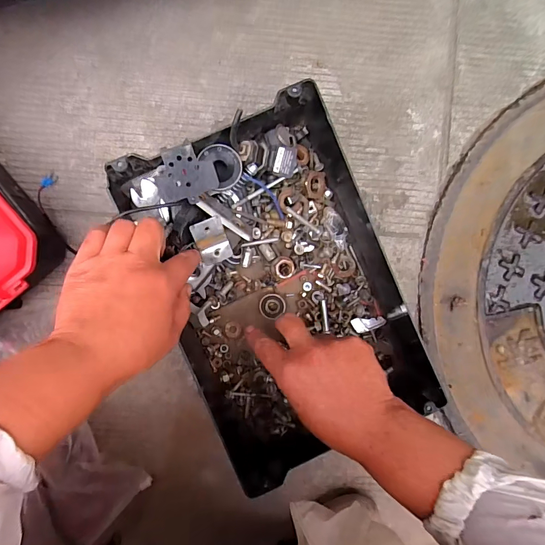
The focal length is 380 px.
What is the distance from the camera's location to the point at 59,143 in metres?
0.414

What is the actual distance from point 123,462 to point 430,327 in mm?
387

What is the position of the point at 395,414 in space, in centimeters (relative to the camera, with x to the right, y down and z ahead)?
(9.0, 10.5, 28.2)

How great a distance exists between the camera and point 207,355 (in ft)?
1.386

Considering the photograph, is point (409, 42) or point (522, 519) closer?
point (522, 519)

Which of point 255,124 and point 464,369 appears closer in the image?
point 255,124

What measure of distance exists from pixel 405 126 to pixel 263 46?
187mm

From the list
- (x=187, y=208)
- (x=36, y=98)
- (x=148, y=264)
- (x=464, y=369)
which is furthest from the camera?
(x=464, y=369)

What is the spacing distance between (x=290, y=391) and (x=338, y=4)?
42.6 centimetres

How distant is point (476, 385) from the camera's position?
1.521ft

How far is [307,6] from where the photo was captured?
1.410 feet

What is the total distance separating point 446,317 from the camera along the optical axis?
0.457 meters

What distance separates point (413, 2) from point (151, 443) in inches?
23.25

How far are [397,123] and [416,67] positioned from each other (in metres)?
0.068

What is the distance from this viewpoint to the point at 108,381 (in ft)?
0.811

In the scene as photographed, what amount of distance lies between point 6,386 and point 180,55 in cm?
37.4

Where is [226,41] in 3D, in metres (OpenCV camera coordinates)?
(-0.052, -0.260, 0.423)

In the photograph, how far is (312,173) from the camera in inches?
15.83

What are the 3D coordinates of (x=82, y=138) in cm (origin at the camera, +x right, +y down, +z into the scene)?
(-21.2, -14.9, 41.6)

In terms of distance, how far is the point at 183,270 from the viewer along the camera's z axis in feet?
1.042

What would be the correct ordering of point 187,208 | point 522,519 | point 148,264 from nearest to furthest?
point 522,519 < point 148,264 < point 187,208

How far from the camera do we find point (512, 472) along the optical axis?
24.2 cm

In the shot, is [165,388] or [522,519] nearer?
[522,519]
